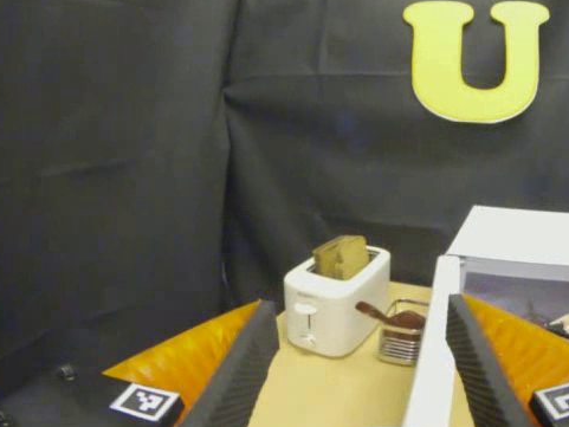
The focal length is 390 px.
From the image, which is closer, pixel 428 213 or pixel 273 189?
pixel 428 213

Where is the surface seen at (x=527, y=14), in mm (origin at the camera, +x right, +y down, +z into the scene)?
(557, -514, 632)

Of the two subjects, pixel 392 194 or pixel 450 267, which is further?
pixel 392 194

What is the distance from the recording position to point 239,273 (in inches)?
44.66

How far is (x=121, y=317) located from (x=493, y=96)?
106.6cm

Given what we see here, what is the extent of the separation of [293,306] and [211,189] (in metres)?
0.489

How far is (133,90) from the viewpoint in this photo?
761mm

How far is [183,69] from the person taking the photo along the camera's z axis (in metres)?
0.851

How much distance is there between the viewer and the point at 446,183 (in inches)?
32.64

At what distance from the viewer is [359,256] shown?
0.682 meters

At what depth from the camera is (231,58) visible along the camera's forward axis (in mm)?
974

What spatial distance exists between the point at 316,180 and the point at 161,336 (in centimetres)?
63.5

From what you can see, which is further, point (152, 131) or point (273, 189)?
point (273, 189)

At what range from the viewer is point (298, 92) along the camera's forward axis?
3.033 ft

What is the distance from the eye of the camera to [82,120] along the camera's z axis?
686mm

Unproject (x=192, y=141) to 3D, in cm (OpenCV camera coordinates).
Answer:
(-23.8, -19.6, 92.6)

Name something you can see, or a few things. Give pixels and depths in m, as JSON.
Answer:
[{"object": "white toaster", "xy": [330, 302], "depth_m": 0.597}, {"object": "small container", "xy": [398, 342], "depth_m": 0.612}]

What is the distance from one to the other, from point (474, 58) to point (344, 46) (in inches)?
13.14
